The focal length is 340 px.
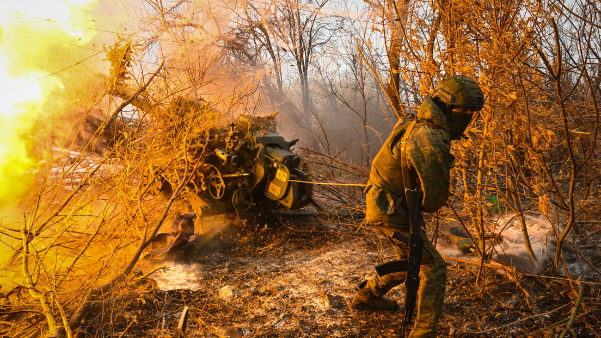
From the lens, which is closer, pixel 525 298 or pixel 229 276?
pixel 525 298

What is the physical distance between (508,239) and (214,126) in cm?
449

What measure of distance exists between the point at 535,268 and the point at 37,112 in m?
7.12

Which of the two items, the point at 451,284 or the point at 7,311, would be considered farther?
the point at 451,284

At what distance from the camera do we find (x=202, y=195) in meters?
6.02

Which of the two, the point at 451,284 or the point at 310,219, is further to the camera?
the point at 310,219

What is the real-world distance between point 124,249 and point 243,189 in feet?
6.35

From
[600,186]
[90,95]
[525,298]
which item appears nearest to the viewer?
[525,298]

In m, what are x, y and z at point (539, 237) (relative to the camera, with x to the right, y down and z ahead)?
(2.62, 0.76, 3.77)

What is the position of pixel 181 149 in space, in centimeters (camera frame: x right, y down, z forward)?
(-176, -29, 507)

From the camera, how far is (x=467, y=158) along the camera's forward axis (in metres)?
3.47

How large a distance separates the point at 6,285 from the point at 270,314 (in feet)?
8.69

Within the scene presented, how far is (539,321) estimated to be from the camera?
2945 millimetres

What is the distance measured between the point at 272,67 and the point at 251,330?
10.6 meters

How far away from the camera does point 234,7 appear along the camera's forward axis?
11.4 m

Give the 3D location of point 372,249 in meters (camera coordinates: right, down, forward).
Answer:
(1.01, 1.14, 4.83)

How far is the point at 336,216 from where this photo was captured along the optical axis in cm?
596

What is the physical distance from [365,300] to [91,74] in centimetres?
537

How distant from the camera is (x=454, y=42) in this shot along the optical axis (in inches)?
134

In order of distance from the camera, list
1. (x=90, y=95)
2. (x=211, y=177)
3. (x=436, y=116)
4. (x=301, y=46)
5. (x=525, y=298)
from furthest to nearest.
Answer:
1. (x=301, y=46)
2. (x=211, y=177)
3. (x=90, y=95)
4. (x=525, y=298)
5. (x=436, y=116)

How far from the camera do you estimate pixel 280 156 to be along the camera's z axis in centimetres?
520

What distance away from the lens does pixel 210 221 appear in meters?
6.24

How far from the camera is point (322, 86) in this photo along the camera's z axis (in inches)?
570
